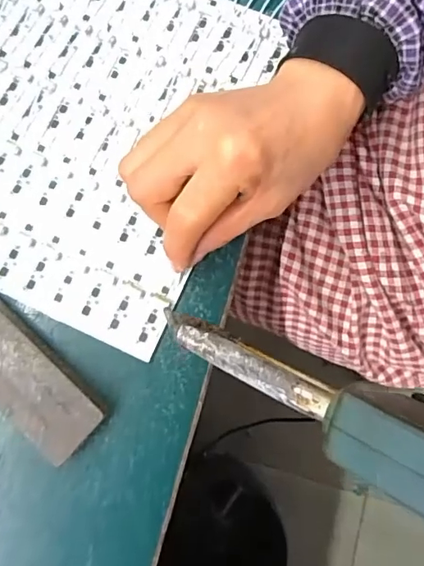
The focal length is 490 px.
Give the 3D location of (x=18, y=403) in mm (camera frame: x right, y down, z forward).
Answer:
(-99, 57, 275)

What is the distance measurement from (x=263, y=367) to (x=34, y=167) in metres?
0.186

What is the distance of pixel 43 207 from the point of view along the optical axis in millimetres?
295

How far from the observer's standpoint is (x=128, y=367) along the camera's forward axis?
11.46 inches

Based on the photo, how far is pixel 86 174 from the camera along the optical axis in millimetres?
296

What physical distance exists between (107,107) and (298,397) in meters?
0.206

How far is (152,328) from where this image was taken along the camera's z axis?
290mm

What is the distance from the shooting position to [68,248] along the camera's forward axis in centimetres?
29.4

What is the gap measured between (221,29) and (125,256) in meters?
0.161

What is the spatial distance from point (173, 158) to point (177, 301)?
9.1cm

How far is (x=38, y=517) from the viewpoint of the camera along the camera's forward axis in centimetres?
29.1

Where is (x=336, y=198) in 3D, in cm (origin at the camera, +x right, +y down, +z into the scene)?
(9.3, -6.7, 35.3)

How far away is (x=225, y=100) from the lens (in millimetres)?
231

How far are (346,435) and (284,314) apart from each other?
21.8 centimetres

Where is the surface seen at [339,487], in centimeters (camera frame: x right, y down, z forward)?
(24.0, 36.0, 98.4)

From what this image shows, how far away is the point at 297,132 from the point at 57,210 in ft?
0.498

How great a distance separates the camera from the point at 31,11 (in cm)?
30.0

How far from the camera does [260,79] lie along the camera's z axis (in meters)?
0.298
